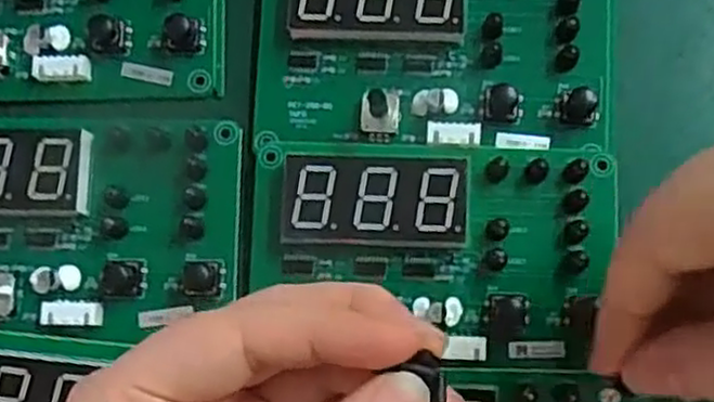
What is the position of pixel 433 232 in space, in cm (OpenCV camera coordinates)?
(2.5, 1.0, 24.4)

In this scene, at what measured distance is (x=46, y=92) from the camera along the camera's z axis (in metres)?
0.276

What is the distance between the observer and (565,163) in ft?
0.836

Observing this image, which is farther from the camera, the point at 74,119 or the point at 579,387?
the point at 74,119

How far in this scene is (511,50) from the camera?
0.863 ft

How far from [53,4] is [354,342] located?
183 mm

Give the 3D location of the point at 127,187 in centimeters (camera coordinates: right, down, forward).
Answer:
(-7.7, -0.4, 26.3)

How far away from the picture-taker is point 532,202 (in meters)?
0.253

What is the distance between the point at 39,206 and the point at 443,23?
14.8cm

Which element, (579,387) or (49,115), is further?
(49,115)

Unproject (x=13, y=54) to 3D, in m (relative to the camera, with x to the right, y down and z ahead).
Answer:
(-0.120, -0.051, 0.277)

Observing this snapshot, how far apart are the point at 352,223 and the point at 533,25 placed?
0.095 m

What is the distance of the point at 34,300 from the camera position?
10.20 inches

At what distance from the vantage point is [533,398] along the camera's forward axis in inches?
9.40

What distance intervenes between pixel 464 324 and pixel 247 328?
0.302 feet

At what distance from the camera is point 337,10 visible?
26.2cm

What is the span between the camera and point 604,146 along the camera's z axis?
0.256 meters

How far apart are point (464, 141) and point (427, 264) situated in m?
0.043

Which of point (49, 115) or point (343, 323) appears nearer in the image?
point (343, 323)

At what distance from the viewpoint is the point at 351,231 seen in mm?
246

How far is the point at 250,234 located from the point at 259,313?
0.083m

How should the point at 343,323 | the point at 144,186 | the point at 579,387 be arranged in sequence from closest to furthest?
the point at 343,323, the point at 579,387, the point at 144,186

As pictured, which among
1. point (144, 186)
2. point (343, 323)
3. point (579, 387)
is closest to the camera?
point (343, 323)
